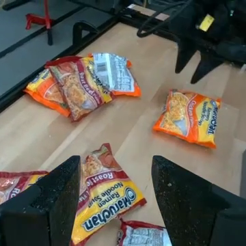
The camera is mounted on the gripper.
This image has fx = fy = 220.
The separation between the fingertips and the dark red packet at (x=103, y=194) measures 21.5 cm.
In the gripper's forward direction, the gap from the tips to the orange packet at (x=188, y=118) measures 32.9 cm.
Measured left/right from the fingertips, the orange packet at (x=188, y=118) sits 17.9 cm right.
